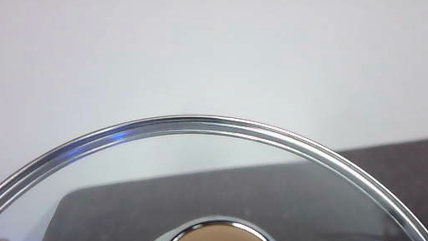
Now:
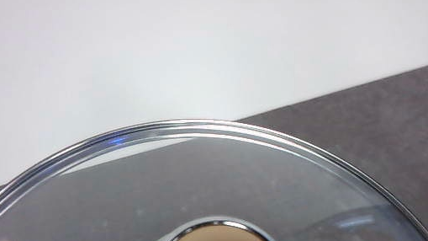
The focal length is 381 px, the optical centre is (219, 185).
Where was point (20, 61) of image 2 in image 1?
[173, 77]
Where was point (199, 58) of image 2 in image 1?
[316, 88]
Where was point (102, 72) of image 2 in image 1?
[232, 92]
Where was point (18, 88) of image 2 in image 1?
[167, 98]
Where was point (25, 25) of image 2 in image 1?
[183, 49]
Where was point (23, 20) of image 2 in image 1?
[183, 45]
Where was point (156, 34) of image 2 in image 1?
[283, 65]
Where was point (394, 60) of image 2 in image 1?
out of view
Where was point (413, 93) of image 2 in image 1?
out of view
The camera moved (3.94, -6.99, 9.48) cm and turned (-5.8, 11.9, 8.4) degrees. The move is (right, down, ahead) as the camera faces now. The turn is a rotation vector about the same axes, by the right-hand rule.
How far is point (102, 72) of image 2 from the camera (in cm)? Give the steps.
Match in image 1: (232, 92)
Lens distortion: small
Corrected for the turn = (232, 92) rotated by (5.8, -11.9, -8.4) degrees = (134, 53)
Parallax in x = 134 - 102 = 32 px
Pixels from centre = 134 - 219 = -85 px
Depth = (focal length * move right - pixels from centre * move ahead) / parallax = (381 * 3.94 - (-85) * 9.48) / 32 = (1501.14 - (-805.8)) / 32 = 2306.94 / 32 = 72.1 cm
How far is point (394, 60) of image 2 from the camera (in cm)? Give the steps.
Match in image 1: out of view, so can't triangulate
Depth by eye ≈ 100.8 cm
